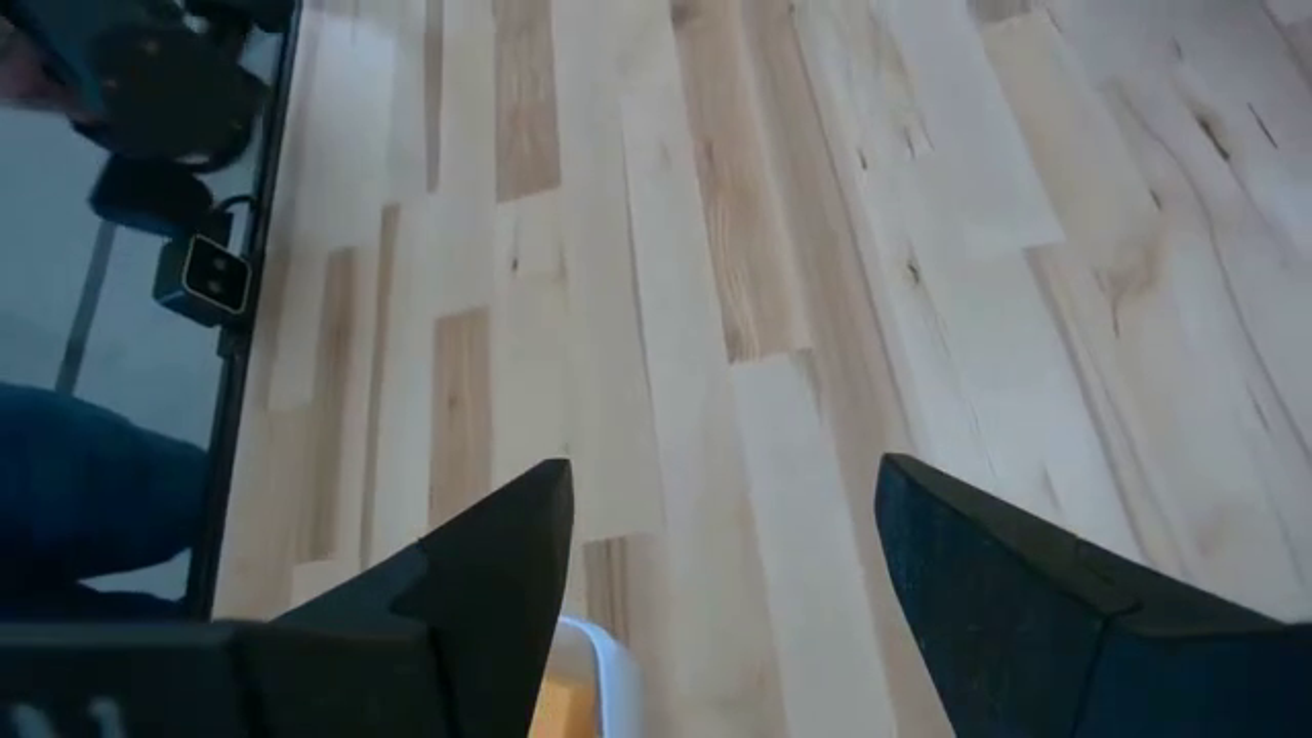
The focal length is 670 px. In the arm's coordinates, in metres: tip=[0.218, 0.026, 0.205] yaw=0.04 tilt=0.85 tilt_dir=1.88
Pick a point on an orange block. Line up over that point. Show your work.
Orange block: at (566, 698)
Spot straight below the gripper: (823, 619)
Gap right in the picture ≈ -0.106 m
Gap up in the picture ≈ -0.033 m
Picture right, in the arm's axes = (cos(yaw), sin(yaw)) = (cos(0.04), sin(0.04)) = (0.999, 0.040)
Picture up, in the arm's axes = (-sin(yaw), cos(yaw)) = (-0.040, 0.999)
Move = gap right × picture right + gap up × picture up = -0.106 × (0.999, 0.040) + (-0.033) × (-0.040, 0.999) = (-0.105, -0.037) m
New position = tip + move = (0.218, 0.026) + (-0.105, -0.037) = (0.113, -0.011) m
Length of the move = √((-0.105)² + (-0.037)²) = 0.111 m
Already lined up (within 0.02 m)? 0.111 ≥ 0.02, so no
